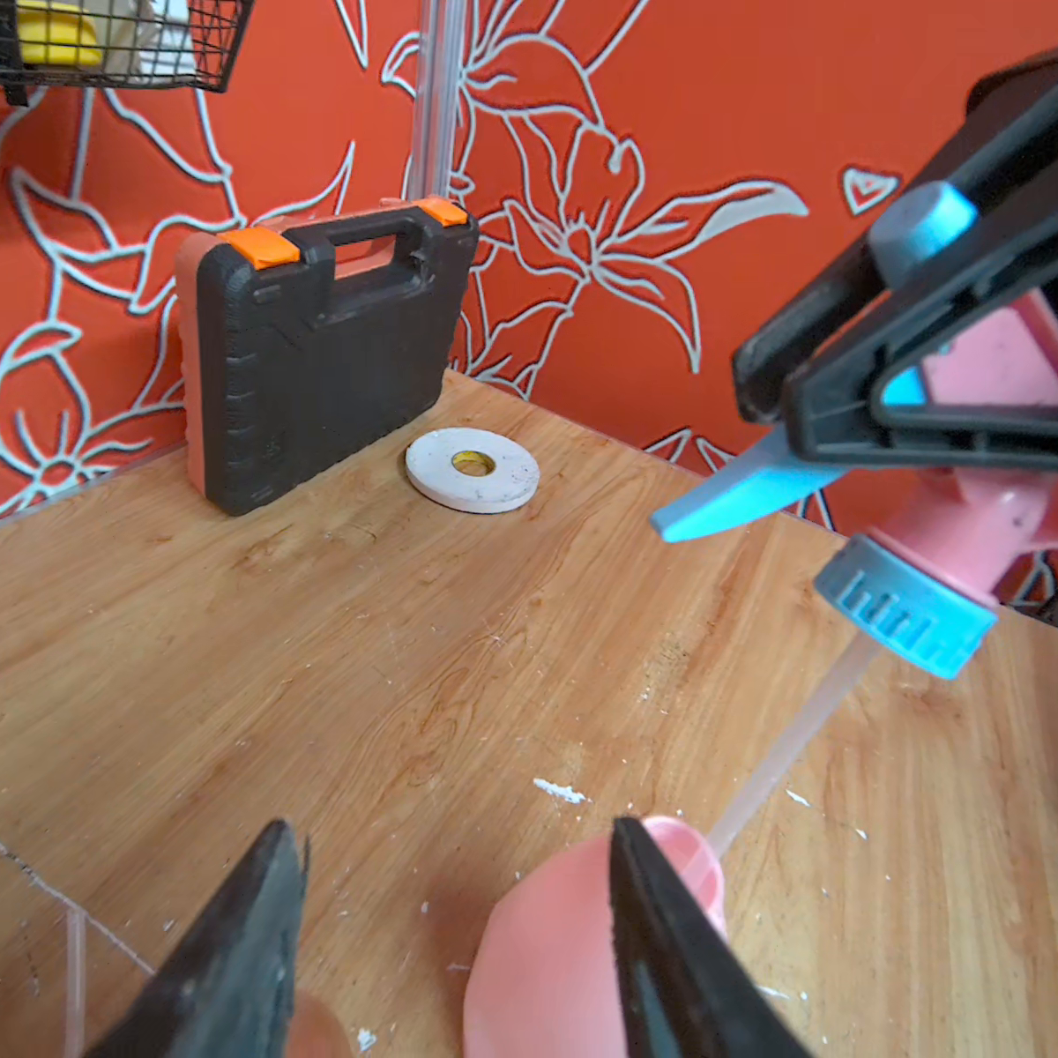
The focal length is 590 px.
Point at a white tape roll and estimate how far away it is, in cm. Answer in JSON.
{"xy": [469, 468], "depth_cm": 55.1}
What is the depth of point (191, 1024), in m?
0.06
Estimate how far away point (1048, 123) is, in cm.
12.0
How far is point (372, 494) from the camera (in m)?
0.50
